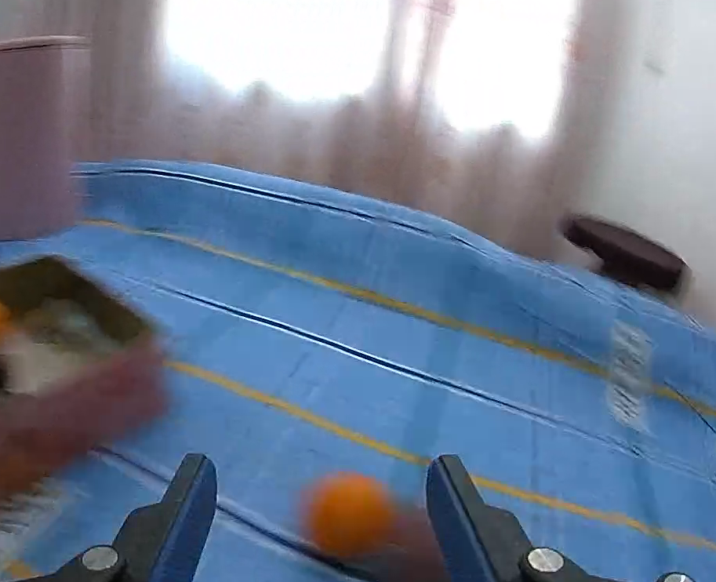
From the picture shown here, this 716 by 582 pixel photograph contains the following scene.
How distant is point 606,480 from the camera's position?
0.25m

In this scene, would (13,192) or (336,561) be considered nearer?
(336,561)

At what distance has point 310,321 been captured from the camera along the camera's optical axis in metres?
0.35

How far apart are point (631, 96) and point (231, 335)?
8.231ft

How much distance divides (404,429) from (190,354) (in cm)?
14.2

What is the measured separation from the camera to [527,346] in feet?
1.21

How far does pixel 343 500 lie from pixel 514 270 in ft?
0.90

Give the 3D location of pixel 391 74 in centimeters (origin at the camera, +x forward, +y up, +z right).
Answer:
(135.4, 65.7, 11.0)

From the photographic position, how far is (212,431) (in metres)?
0.23

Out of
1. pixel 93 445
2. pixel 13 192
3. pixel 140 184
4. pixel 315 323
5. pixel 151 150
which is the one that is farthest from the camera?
pixel 151 150

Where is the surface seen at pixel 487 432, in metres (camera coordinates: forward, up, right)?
(0.275, -0.084, 0.079)

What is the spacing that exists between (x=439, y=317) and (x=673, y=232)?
2.24 meters

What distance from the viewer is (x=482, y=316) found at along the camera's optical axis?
38.4 cm

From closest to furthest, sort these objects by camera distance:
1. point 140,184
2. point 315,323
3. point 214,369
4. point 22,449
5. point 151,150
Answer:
point 22,449 < point 214,369 < point 315,323 < point 140,184 < point 151,150

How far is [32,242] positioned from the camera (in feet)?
1.35

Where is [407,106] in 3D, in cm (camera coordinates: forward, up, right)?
(146.6, 59.4, 16.5)

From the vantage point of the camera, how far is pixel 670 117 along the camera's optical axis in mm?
1913

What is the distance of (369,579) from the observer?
0.569 ft

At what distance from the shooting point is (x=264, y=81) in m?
1.21

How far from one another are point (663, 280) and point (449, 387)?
1.81 m

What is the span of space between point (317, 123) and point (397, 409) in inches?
47.72

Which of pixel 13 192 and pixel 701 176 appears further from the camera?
pixel 701 176

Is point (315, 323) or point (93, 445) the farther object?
point (315, 323)
